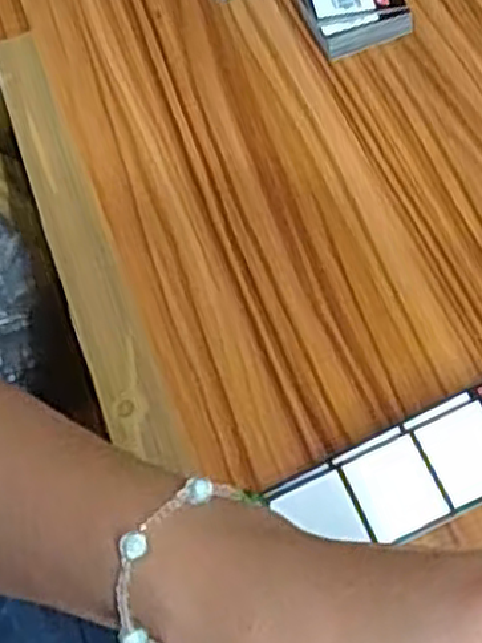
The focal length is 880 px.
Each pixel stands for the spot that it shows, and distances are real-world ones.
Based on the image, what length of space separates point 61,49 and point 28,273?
0.566 feet

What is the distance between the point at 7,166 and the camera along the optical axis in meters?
0.56

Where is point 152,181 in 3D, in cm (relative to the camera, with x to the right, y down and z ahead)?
(-4.5, -7.3, 45.2)

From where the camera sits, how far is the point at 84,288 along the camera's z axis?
1.411 ft

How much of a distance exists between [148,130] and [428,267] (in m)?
0.16

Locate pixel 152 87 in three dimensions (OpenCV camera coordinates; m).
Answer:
(-0.048, -0.128, 0.475)

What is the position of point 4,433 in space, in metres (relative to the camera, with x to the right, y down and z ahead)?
(-0.078, 0.036, 0.309)

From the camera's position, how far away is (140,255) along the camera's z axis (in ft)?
1.43

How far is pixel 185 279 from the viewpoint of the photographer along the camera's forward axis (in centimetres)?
42.9

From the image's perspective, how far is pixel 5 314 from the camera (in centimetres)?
61.2

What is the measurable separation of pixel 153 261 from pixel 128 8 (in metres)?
0.16

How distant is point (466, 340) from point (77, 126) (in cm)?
22.7

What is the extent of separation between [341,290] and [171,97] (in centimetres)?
14.4

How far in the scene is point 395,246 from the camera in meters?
0.43

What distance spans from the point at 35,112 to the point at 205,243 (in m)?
0.12

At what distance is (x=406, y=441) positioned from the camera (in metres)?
0.36

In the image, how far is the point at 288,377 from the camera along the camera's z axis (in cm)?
40.7

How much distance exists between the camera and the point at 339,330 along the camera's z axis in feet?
1.36
